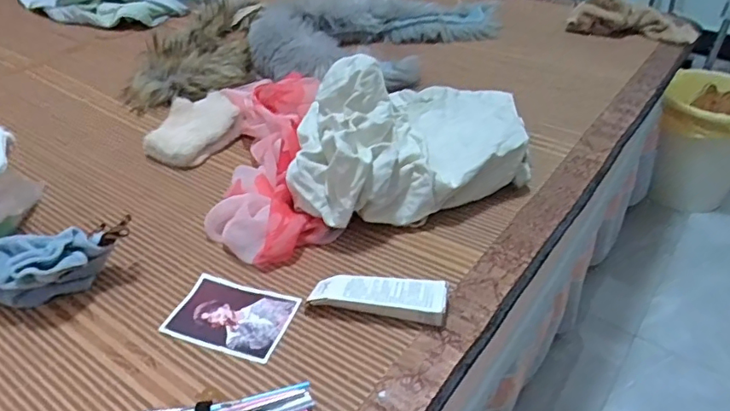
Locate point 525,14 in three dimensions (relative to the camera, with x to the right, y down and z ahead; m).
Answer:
(0.342, -0.406, 1.184)

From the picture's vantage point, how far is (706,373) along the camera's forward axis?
3.404 ft

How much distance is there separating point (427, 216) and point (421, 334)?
162 mm

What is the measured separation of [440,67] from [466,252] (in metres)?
0.525

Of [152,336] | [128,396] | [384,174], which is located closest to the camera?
[128,396]

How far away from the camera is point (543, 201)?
64.4 centimetres

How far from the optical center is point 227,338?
48.4 centimetres

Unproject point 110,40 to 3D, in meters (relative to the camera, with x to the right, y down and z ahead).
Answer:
(-0.483, -0.313, 1.055)

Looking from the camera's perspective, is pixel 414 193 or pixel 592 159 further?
pixel 592 159

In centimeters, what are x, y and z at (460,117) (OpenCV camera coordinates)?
(12.0, -11.1, 70.0)

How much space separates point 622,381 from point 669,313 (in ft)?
0.713

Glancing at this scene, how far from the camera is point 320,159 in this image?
23.07 inches

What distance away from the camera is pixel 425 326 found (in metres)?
0.482

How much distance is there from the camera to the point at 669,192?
75.23 inches

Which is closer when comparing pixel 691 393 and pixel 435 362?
pixel 435 362

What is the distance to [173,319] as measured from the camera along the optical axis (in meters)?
0.500

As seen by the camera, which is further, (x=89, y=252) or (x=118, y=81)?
(x=118, y=81)

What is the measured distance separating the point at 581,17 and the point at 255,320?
98.3 cm

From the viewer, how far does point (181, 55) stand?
0.862 meters

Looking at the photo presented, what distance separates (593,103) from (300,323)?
2.136 feet

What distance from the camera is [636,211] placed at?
1.353 metres

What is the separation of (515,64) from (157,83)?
0.620 metres

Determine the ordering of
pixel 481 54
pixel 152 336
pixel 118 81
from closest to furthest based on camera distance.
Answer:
pixel 152 336 < pixel 118 81 < pixel 481 54
